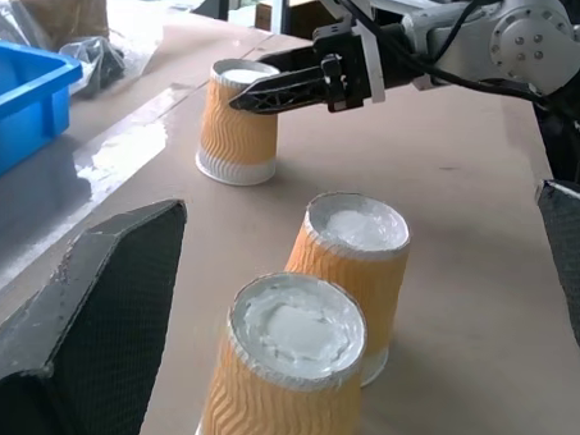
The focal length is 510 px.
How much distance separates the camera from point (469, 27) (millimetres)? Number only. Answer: 328
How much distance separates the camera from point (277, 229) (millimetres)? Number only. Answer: 373
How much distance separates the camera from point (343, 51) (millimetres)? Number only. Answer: 343
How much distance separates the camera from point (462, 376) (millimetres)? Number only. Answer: 286
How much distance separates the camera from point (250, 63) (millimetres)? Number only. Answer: 398
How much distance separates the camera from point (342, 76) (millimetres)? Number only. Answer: 347
